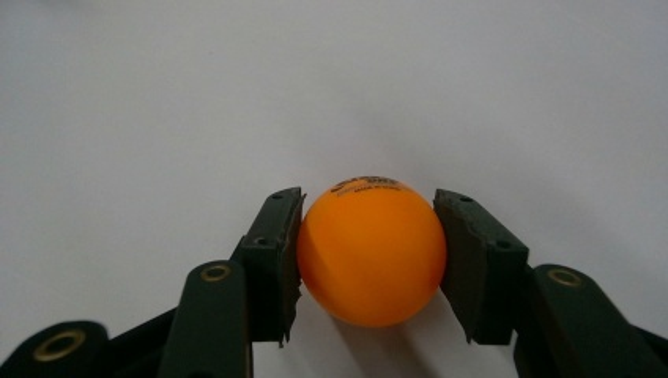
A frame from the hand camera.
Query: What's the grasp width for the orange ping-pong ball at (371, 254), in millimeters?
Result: 35 mm
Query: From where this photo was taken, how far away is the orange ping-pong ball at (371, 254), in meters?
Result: 0.072 m
